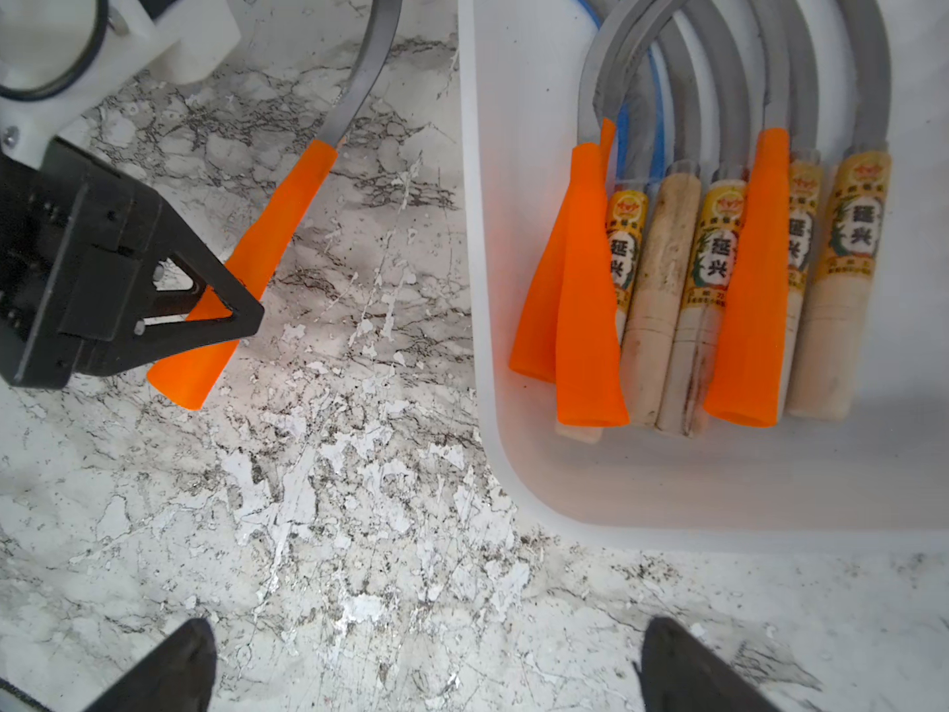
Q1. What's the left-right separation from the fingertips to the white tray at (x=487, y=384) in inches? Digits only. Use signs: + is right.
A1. 1.2

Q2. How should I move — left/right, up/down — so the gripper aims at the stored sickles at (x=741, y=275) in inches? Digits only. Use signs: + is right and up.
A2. (6.2, 1.5)

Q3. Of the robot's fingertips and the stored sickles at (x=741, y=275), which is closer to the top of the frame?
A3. the stored sickles at (x=741, y=275)

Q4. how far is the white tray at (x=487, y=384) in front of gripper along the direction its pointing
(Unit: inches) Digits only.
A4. 4.4

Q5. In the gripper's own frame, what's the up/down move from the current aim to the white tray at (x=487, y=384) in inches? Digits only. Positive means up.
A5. 0.2

